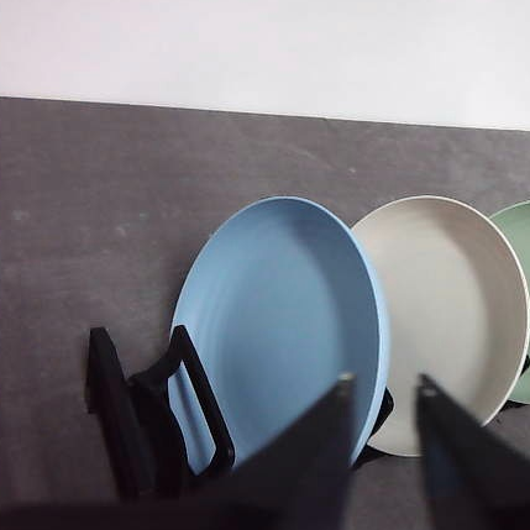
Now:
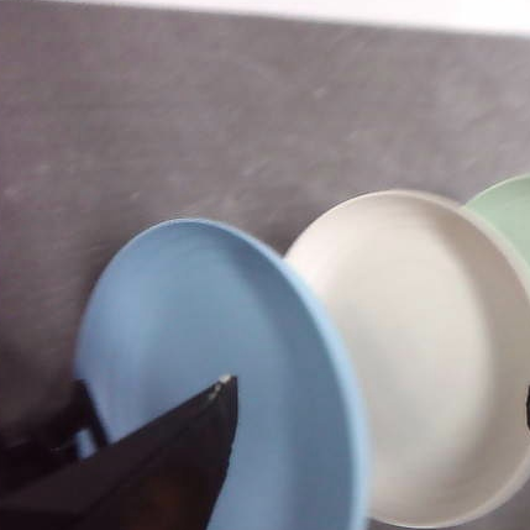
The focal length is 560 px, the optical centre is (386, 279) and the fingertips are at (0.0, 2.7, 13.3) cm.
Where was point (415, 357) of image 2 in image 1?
[429, 332]
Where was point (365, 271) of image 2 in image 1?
[392, 267]
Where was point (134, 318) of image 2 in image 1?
[220, 288]
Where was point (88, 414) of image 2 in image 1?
[185, 350]
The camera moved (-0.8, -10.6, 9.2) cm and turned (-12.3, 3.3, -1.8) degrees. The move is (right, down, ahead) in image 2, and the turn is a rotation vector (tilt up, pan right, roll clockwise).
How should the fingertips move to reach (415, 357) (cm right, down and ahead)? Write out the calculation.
Same point in image 1: (429, 332)
Lens distortion: small
Without the rotation = (429, 332) rotated by (12.3, -3.3, 1.8) degrees = (397, 212)
Disparity in y = 212 - 357 = -145 px
Pixels from centre = 212 - 279 = -67 px
Depth = (focal length · move down - pixels from centre · move ahead) / disparity = (560 · (-10.6) - (-67) · 9.2) / (-145) = (-5936 - (-616.4)) / (-145) = -5319.6 / (-145) = 36.7 cm
Right of the camera = (x - centre x) · depth / focal length = (415 - 386) · 36.7 / 560 = 1.9 cm
Down from the camera = (y - centre y) · depth / focal length = (357 - 279) · 36.7 / 560 = 5.1 cm
From the fingertips = (right, down, depth) - fingertips = (1.9, 5.1, 36.7) - (0.0, 2.7, 13.3) = (1.9, 2.4, 23.4) cm
Between the fingers? no
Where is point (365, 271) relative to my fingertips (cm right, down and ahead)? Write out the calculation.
Same point in image 1: (392, 267)
Lens distortion: small
Without the rotation = (392, 267) rotated by (12.3, -3.3, 1.8) degrees = (362, 144)
Disparity in y = 144 - 271 = -127 px
Pixels from centre = 144 - 279 = -135 px
Depth = (focal length · move down - pixels from centre · move ahead) / disparity = (560 · (-10.6) - (-135) · 9.2) / (-127) = (-5936 - (-1242)) / (-127) = -4694 / (-127) = 37.0 cm
Right of the camera = (x - centre x) · depth / focal length = (365 - 386) · 37.0 / 560 = -1.4 cm
Down from the camera = (y - centre y) · depth / focal length = (271 - 279) · 37.0 / 560 = -0.5 cm
From the fingertips = (right, down, depth) - fingertips = (-1.4, -0.5, 37.0) - (0.0, 2.7, 13.3) = (-1.4, -3.2, 23.7) cm
Between the fingers? no
